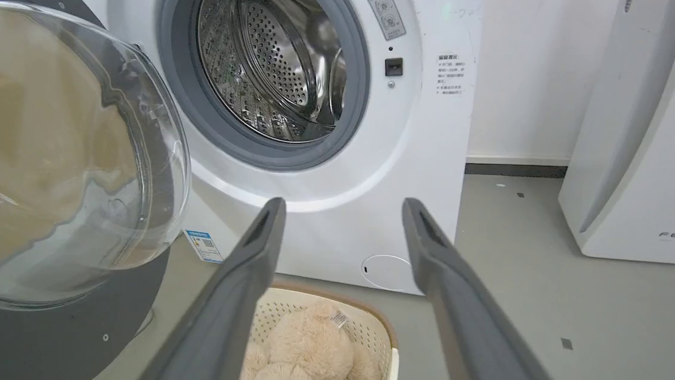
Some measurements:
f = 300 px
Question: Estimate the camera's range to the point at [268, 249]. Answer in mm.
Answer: 89 mm

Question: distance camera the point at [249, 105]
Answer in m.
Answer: 0.782 m

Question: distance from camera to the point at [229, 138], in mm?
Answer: 540 mm

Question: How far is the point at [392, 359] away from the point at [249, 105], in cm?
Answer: 67.1 cm

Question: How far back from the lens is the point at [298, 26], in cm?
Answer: 74.3 cm

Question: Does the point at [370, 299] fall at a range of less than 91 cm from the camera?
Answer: yep

